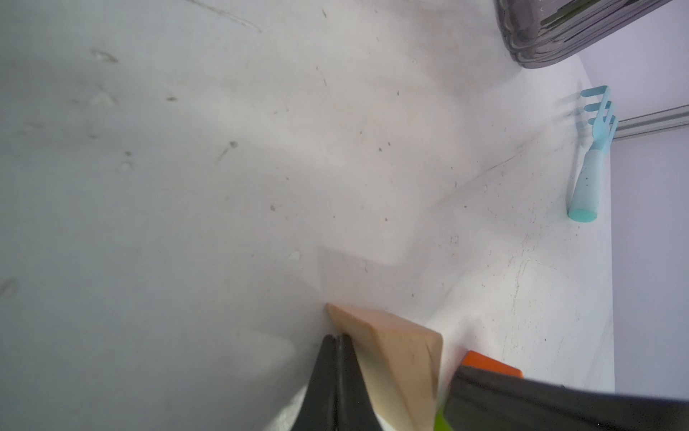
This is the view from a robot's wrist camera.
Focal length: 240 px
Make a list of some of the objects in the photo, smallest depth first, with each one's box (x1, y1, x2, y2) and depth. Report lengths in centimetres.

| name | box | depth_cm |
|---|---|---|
| wooden wedge block | [327, 303, 442, 431] | 8.2 |
| light blue toy rake | [568, 85, 619, 222] | 29.5 |

